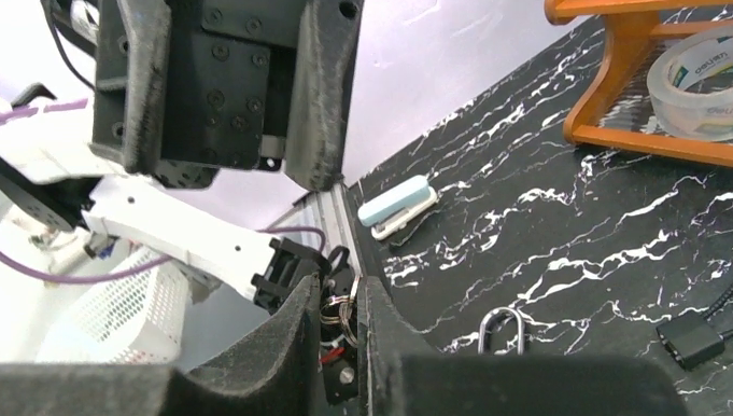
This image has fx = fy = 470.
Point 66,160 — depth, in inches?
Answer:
15.8
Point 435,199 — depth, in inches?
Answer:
25.0
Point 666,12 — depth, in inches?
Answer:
24.0
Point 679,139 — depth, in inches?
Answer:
18.1
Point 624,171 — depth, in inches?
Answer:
19.6
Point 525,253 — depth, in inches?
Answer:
19.9
